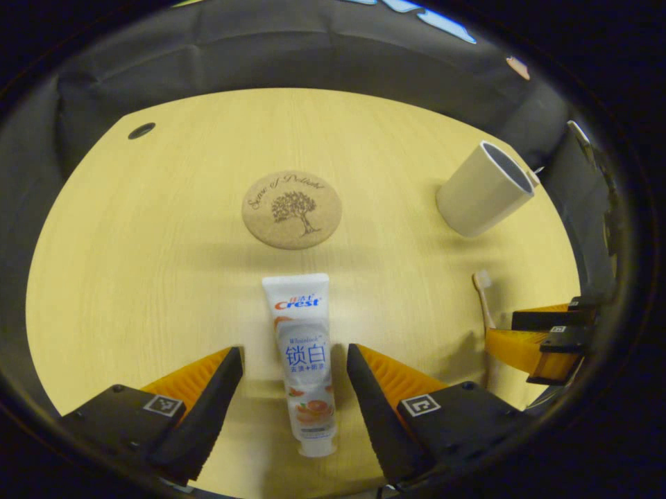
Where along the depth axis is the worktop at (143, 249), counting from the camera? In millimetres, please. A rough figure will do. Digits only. 155
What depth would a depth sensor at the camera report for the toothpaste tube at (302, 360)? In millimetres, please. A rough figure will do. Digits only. 131
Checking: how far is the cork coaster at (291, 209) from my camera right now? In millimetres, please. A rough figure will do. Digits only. 205
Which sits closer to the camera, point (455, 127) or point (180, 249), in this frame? point (180, 249)
